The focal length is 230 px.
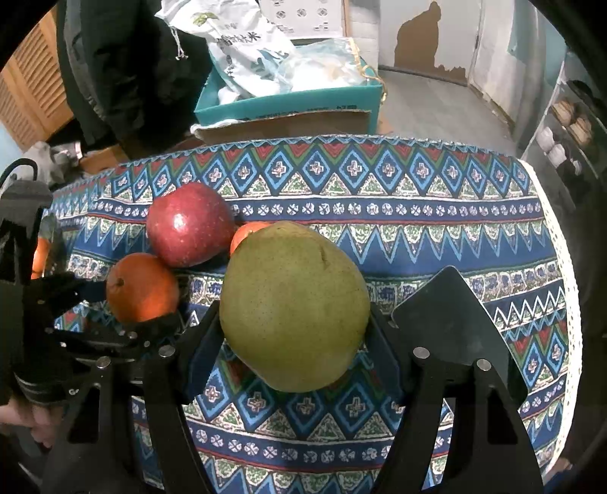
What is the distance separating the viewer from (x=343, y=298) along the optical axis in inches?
3.51

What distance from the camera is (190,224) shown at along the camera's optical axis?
15.0cm

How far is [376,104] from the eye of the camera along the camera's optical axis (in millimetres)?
356

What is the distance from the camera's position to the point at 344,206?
0.672ft

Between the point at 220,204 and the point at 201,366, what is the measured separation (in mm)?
121

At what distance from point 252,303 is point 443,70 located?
1772mm

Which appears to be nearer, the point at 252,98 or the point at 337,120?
the point at 252,98

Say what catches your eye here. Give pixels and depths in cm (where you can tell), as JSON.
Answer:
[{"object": "green-yellow pear", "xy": [294, 304], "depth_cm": 8.4}, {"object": "tangerine", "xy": [247, 232]}, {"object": "teal cardboard box", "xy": [288, 103], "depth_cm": 35.0}, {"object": "shoe rack", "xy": [569, 125]}, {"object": "apple", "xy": [190, 224], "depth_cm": 15.0}]

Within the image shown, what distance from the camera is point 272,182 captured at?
0.22 meters

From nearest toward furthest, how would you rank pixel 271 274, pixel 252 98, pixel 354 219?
pixel 271 274 → pixel 354 219 → pixel 252 98

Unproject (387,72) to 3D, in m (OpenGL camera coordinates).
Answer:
(0.582, 1.073, -1.077)

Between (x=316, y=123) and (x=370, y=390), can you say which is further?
(x=316, y=123)

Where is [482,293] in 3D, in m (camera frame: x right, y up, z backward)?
(0.165, -0.042, -0.153)

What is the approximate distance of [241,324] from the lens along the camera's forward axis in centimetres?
8.9

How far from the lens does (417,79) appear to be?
103.1 cm

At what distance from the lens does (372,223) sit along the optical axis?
19.7 centimetres

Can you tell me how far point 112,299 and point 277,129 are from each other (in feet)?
1.26

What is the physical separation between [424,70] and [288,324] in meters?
1.72
